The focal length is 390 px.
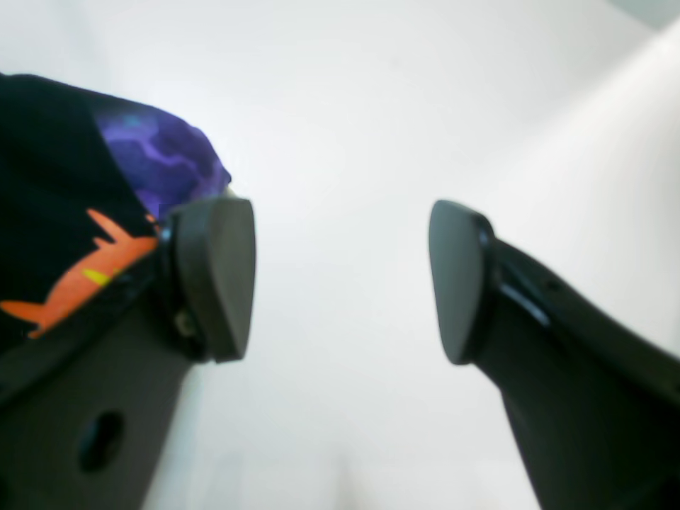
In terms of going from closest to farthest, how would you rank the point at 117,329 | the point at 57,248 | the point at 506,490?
the point at 117,329 < the point at 57,248 < the point at 506,490

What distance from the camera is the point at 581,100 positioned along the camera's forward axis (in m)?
0.338

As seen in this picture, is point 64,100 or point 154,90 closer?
point 64,100

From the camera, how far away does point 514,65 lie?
1.100 ft

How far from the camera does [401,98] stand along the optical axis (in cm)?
30.1

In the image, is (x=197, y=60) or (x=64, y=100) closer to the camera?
(x=64, y=100)

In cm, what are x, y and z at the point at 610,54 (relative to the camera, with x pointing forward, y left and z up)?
(36.3, -25.6, 19.0)

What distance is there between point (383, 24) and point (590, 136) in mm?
198

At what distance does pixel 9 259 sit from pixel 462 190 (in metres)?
0.266

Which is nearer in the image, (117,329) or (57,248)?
(117,329)

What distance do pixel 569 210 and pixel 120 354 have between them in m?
0.320

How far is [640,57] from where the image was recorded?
0.371 meters

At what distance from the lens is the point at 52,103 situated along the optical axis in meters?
0.184

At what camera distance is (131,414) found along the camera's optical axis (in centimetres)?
7.1

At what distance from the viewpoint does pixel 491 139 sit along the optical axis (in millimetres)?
306

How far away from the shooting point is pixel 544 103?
1.077 ft

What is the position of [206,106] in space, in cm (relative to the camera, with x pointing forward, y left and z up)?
(26.8, 9.2, 10.3)

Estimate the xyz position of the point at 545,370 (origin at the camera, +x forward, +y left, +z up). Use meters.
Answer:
(0.068, -0.036, -0.021)

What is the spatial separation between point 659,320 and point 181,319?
1.107 feet

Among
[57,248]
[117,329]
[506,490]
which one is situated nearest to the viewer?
[117,329]

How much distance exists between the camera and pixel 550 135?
318 millimetres

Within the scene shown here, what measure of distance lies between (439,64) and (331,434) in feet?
0.952

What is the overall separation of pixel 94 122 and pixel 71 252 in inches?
2.46
